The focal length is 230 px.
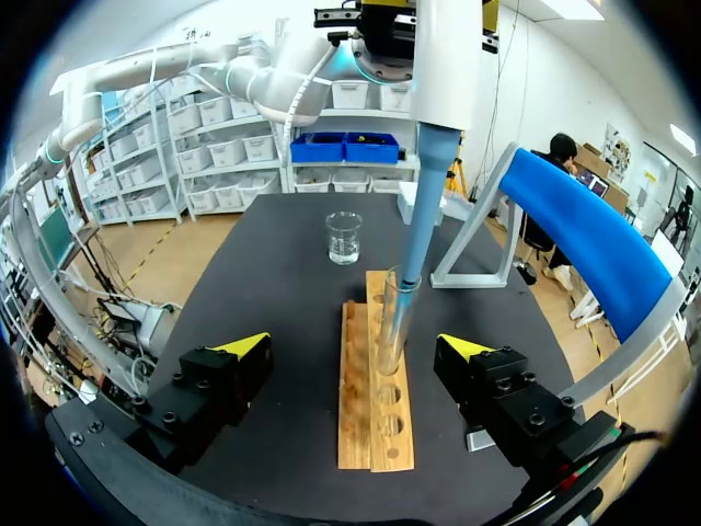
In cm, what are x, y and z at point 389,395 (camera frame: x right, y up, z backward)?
(3.1, -12.7, -18.3)

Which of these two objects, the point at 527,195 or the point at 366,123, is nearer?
the point at 527,195

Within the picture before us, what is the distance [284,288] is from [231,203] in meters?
1.952

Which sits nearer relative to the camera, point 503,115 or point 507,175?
point 507,175

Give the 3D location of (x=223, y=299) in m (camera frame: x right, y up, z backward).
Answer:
(-0.236, -0.079, -0.362)

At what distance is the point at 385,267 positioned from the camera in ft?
1.444

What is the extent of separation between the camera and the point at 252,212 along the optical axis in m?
0.612

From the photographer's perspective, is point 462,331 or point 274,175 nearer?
point 462,331

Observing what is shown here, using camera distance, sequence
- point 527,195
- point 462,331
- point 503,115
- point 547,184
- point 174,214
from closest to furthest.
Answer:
1. point 547,184
2. point 527,195
3. point 462,331
4. point 503,115
5. point 174,214

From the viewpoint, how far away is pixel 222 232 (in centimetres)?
187.8

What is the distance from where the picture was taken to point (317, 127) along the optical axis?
2.045 m

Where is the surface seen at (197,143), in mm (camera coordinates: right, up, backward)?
(-1792, 1281, -1945)

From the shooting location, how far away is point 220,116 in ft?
4.781

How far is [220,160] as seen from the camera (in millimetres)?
1707

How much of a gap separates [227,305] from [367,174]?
1.968 meters

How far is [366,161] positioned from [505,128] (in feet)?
5.611

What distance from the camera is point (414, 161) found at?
1.808 m

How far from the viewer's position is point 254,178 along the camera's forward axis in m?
2.020

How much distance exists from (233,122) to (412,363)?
2050mm

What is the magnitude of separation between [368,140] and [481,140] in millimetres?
1250

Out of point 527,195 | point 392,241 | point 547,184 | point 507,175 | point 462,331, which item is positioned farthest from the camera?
point 392,241

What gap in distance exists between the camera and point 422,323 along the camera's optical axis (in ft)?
1.112

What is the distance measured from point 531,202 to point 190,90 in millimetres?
2368
